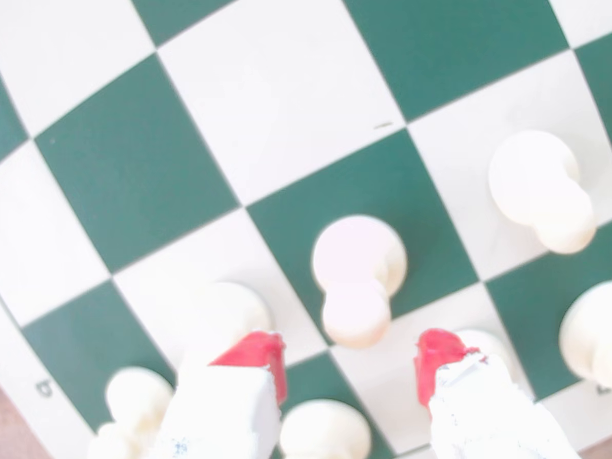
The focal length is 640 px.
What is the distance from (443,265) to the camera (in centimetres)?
13.1

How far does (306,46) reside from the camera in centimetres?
11.8

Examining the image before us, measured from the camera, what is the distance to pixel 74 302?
0.472 feet

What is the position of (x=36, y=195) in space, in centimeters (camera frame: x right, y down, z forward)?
(-6.4, -0.8, 13.5)

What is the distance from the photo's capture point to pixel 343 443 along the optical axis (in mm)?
138

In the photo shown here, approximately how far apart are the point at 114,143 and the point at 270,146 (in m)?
0.034

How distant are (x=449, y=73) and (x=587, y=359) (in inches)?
2.73

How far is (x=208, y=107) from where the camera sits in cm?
12.4

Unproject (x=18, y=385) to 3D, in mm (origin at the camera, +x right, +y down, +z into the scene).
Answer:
(-84, 45, 157)

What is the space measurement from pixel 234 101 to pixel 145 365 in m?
0.069

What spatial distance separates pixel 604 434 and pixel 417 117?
98 mm

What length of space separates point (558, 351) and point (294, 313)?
62mm

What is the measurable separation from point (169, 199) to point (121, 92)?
2.5cm

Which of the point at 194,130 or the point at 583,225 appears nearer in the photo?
the point at 583,225

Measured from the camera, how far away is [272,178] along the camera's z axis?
0.128 metres

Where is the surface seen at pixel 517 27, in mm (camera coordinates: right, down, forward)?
(40, -39, 111)

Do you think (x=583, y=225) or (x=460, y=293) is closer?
(x=583, y=225)

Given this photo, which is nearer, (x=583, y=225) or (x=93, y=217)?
(x=583, y=225)

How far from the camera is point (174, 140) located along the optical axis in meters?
0.127

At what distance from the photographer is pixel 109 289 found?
141 millimetres

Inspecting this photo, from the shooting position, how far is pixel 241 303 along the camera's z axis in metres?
0.134
